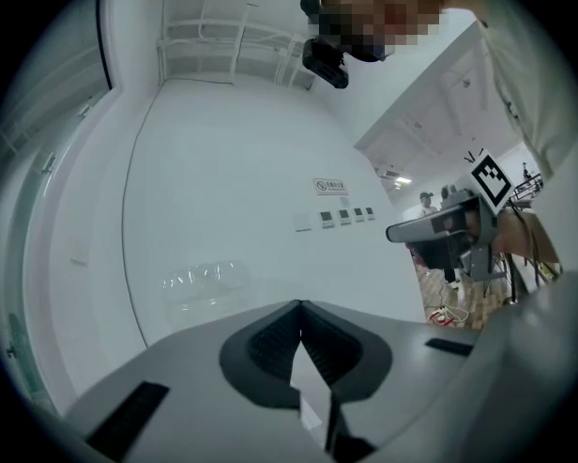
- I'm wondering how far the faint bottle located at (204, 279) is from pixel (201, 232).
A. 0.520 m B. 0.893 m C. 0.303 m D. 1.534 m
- C.
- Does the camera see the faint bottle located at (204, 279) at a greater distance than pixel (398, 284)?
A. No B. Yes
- A.
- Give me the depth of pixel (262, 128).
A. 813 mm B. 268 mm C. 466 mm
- A.
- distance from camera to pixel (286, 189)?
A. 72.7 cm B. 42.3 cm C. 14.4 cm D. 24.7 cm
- A.
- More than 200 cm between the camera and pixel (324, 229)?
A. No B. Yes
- A.
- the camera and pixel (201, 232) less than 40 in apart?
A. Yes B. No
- A.
